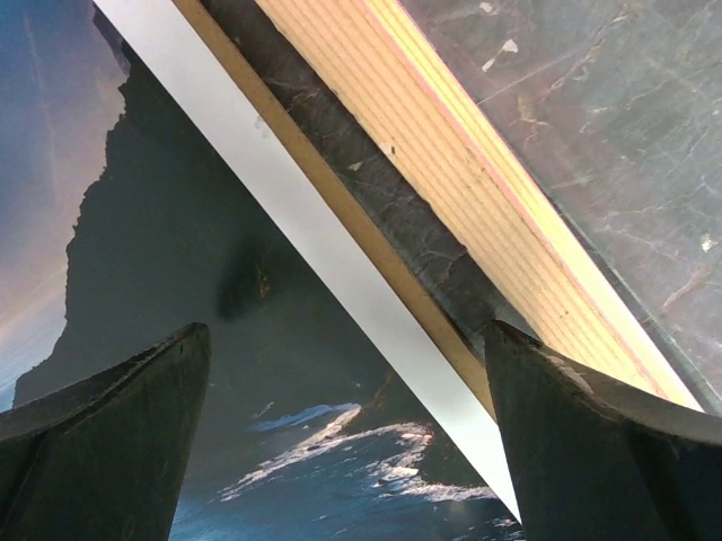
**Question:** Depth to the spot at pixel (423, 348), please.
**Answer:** 15.1 cm.

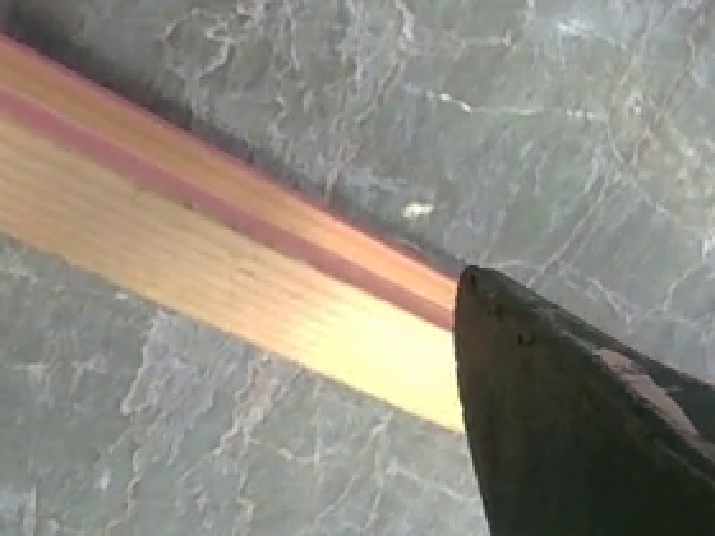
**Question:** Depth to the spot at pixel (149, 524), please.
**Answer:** 20.1 cm.

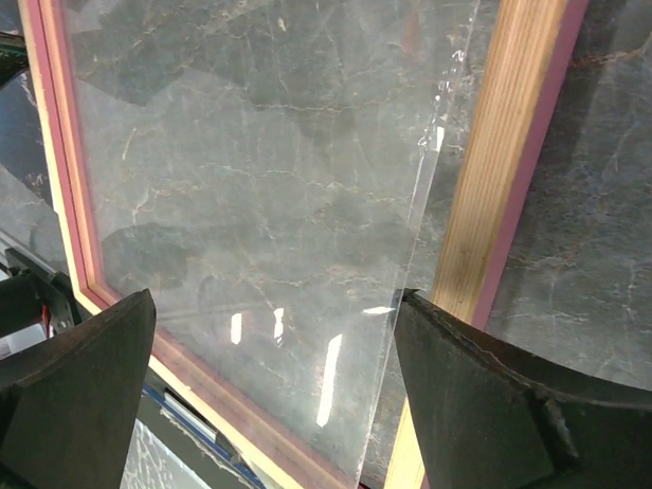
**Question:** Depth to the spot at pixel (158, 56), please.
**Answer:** 24.3 cm.

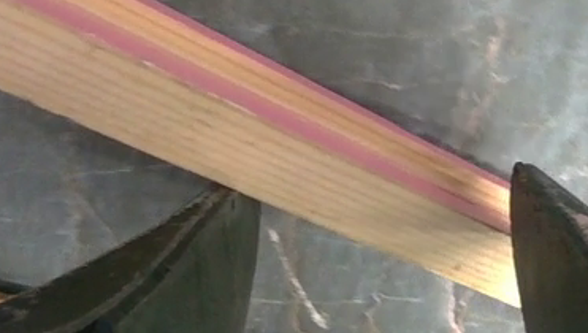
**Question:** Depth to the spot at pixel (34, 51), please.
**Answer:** 12.2 cm.

